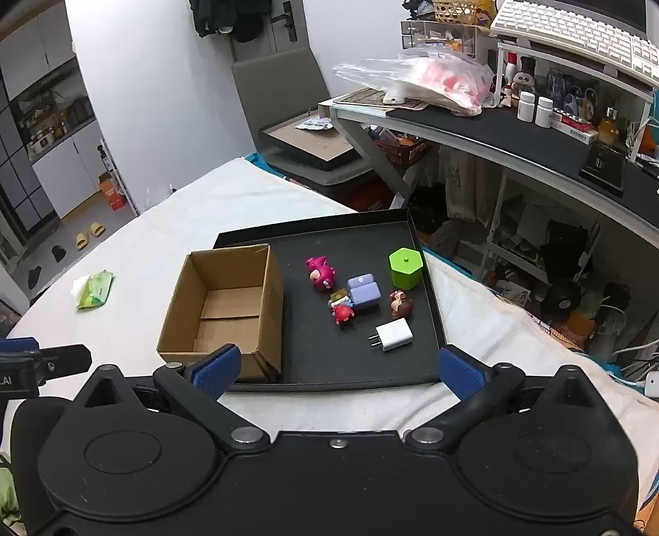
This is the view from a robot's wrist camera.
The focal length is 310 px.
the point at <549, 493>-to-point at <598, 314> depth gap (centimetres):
53.0
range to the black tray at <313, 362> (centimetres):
42.0
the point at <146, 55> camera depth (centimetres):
108.5
